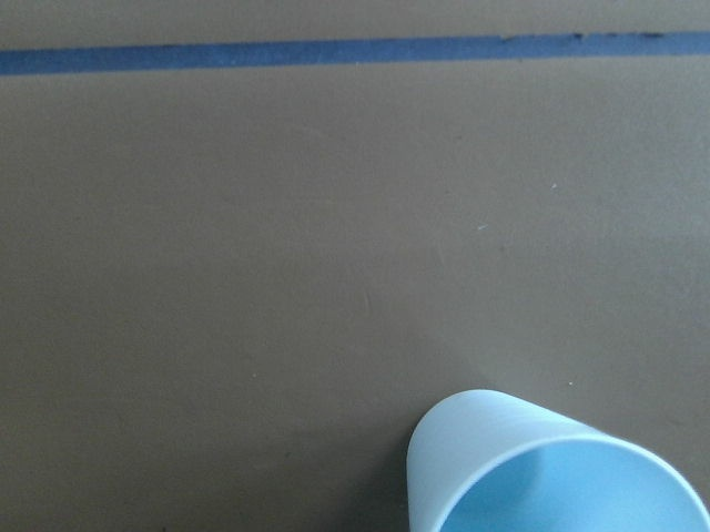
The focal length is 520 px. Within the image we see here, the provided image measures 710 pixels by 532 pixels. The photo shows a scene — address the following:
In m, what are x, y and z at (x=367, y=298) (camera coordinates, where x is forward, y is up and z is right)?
(0.209, -0.012, 0.005)

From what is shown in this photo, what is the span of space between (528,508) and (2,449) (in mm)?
209

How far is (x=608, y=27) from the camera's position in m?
0.214

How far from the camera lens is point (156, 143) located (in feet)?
0.673

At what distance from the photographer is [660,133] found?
21.5cm

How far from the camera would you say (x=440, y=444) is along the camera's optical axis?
0.597 feet

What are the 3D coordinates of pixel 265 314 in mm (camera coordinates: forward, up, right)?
(207, -18, -36)

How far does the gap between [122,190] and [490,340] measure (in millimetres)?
160

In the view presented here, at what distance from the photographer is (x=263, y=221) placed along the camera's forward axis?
8.15 inches

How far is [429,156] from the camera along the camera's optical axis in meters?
0.211

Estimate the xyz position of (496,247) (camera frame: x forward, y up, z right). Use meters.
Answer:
(0.212, 0.009, 0.058)

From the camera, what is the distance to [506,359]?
8.34 inches

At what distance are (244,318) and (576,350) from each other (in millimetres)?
136

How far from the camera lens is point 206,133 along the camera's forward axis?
20.6 centimetres

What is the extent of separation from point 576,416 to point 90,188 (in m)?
0.217

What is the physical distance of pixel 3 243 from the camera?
202 millimetres

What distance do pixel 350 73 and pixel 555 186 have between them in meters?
0.096

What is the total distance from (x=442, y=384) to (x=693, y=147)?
0.476ft
